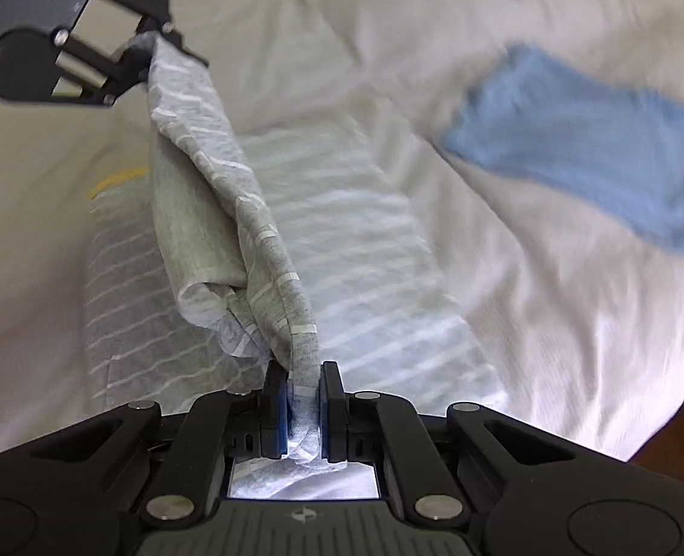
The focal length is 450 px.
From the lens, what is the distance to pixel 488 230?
33.7 cm

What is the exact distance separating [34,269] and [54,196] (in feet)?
0.345

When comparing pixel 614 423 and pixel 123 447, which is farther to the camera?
pixel 614 423

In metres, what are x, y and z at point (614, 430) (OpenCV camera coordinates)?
(0.202, 0.110, 0.274)

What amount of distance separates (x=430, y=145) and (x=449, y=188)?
0.201ft

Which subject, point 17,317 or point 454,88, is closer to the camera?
point 17,317

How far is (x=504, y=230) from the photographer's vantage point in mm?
338

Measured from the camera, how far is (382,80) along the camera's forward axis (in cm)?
47.4

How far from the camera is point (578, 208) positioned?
339mm

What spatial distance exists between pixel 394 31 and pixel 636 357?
447 millimetres

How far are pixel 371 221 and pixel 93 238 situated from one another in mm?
237

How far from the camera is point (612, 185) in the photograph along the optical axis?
343 mm

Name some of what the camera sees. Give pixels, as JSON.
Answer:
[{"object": "grey striped shirt", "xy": [243, 201]}]

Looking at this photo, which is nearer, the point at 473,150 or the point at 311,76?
the point at 473,150

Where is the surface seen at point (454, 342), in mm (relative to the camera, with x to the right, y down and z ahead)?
(73, 42, 287)

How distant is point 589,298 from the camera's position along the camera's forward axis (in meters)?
0.299

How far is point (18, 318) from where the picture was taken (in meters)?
0.309

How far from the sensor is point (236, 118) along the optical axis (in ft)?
1.475
